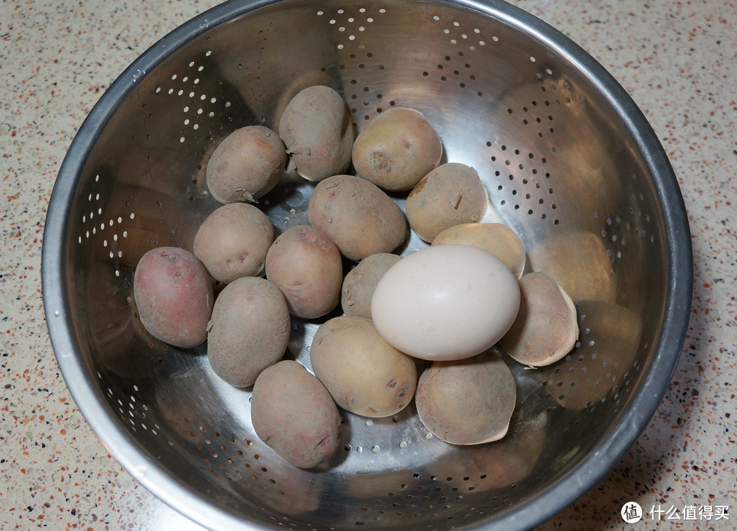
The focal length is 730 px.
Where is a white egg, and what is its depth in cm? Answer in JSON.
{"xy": [445, 302], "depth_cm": 27.3}
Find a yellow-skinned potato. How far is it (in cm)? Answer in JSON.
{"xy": [362, 367], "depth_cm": 29.3}
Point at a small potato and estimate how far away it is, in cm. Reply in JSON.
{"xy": [247, 329], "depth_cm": 29.6}
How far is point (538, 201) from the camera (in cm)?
35.1
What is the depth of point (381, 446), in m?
0.33
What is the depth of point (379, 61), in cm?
35.6
